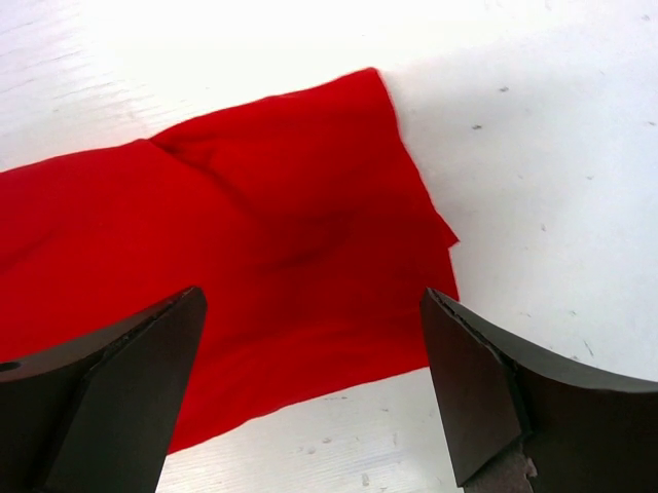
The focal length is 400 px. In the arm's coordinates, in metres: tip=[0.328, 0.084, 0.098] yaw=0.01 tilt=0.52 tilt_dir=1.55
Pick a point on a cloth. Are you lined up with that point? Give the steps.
Cloth: pixel (284, 204)
Going straight down, the gripper lands at: (316, 227)
Gap right in the picture: about -0.018 m
Gap up in the picture: about 0.014 m
Picture right, in the arm's axes = (cos(yaw), sin(yaw)) = (cos(0.01), sin(0.01)) = (1.000, 0.010)
Picture up, in the arm's axes = (-sin(yaw), cos(yaw)) = (-0.010, 1.000)
Move = gap right * picture right + gap up * picture up = -0.018 * (1.000, 0.010) + 0.014 * (-0.010, 1.000) = (-0.018, 0.014) m
New position = tip + move = (0.328, 0.084) + (-0.018, 0.014) = (0.310, 0.098) m
Distance to move = sqrt((-0.018)^2 + 0.014^2) = 0.023 m
Lined up (within 0.02 m)? 0.023 >= 0.02, so no
